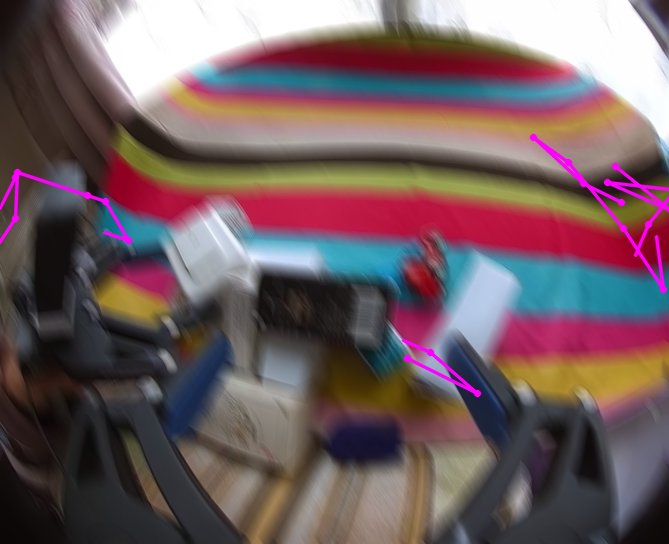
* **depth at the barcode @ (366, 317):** 137 mm
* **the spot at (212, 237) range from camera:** 189 mm
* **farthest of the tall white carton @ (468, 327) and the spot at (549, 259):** the spot at (549, 259)
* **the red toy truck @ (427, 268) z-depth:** 186 mm
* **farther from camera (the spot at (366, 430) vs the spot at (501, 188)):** the spot at (501, 188)
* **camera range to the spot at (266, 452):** 121 mm
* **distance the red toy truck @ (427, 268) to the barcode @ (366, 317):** 76 mm
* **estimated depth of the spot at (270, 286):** 151 mm
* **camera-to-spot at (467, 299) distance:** 135 mm
